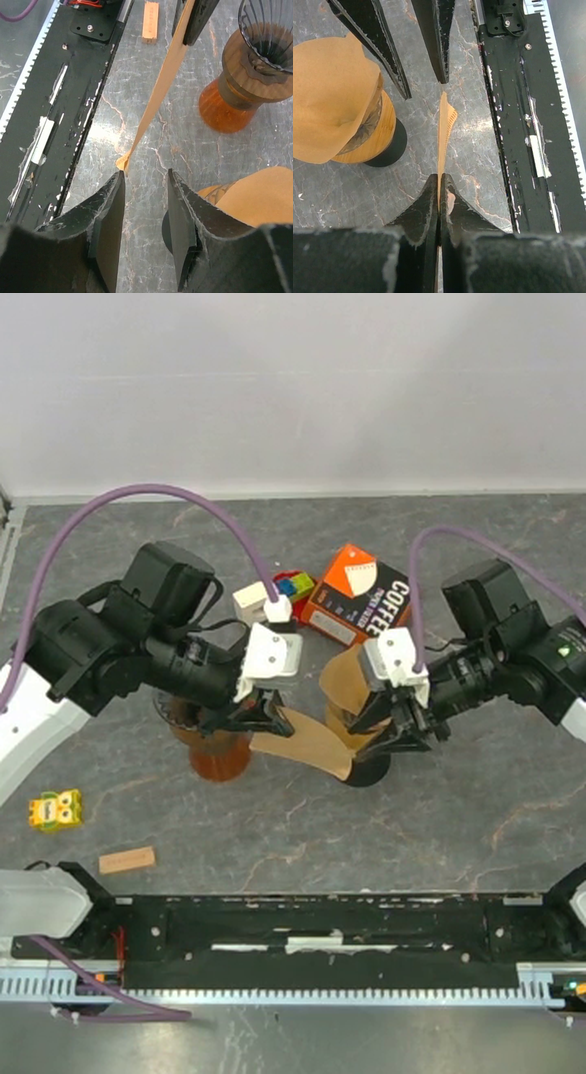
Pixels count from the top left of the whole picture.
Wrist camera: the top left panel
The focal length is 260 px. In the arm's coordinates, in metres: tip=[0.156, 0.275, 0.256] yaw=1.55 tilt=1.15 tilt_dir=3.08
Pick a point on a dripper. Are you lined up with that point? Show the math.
Dripper: at (288, 30)
Where the gripper would land if it went straight down: (133, 202)
Offset right in the image ≈ 0.164 m
Offset up in the image ≈ 0.179 m
Image right, in the arm's axes = (cos(yaw), sin(yaw)) = (cos(1.55), sin(1.55)) = (0.021, 1.000)
Image up, in the arm's axes = (-sin(yaw), cos(yaw)) = (-1.000, 0.021)
Move = offset right × image right + offset up × image up = 0.164 × (0.021, 1.000) + 0.179 × (-1.000, 0.021) = (-0.176, 0.168) m
New position = tip + move = (0.156, 0.275) + (-0.176, 0.168) = (-0.020, 0.443) m
Length of the move = √((-0.176)² + 0.168²) = 0.243 m
Lined up (within 0.02 m)? 0.243 ≥ 0.02, so no
